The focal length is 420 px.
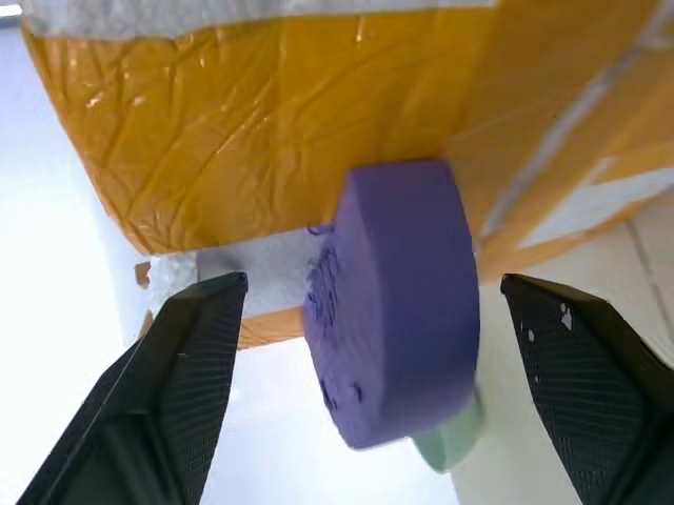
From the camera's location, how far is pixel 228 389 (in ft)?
0.29

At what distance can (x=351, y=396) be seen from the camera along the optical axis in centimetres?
9.9

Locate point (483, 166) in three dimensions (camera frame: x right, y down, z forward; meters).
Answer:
(0.034, -0.020, 0.096)

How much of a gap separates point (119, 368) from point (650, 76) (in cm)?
11.8

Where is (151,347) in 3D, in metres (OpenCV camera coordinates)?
(-0.030, 0.015, 0.066)

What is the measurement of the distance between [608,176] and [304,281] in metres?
0.10

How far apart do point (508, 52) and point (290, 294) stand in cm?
8.9

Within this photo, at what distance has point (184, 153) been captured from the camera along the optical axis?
6.9 cm

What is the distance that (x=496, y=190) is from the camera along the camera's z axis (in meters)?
0.11

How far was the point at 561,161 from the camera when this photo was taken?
0.11m

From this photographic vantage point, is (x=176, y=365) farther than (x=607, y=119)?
No

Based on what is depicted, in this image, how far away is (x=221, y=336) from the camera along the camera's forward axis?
0.270 ft

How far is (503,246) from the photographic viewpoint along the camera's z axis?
0.533 feet

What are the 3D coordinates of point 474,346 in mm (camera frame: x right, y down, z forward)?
(27, 18, 81)

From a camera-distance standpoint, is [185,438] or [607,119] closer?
[185,438]

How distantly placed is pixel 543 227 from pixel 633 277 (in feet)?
0.31

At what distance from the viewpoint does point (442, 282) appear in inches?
2.98

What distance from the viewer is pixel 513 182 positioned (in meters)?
0.11

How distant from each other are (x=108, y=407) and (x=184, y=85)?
0.156ft

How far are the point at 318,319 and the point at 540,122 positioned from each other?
7.8cm
